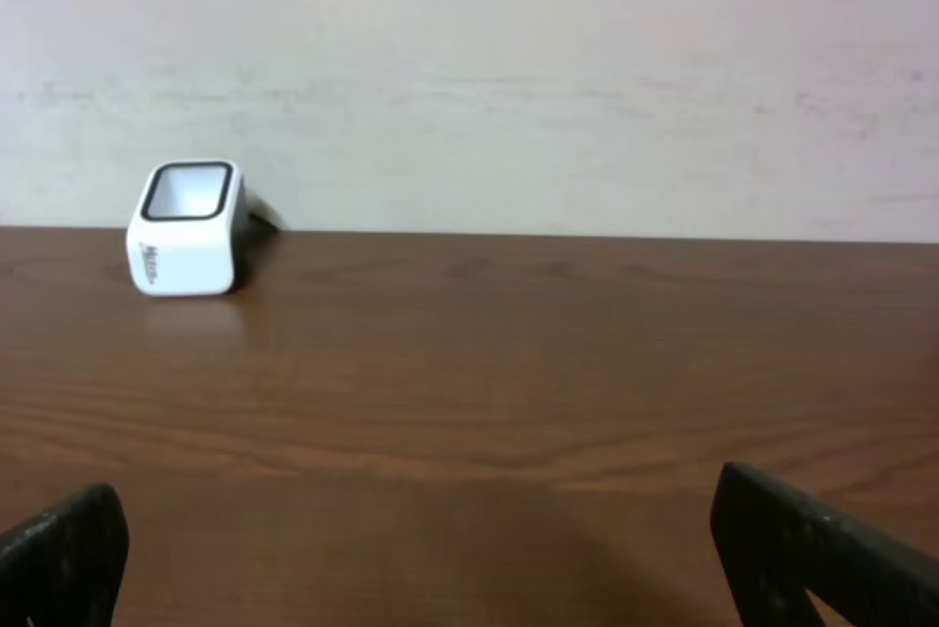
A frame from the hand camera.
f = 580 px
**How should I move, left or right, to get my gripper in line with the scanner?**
I'd say left.

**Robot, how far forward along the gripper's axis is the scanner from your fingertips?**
39.2cm forward.

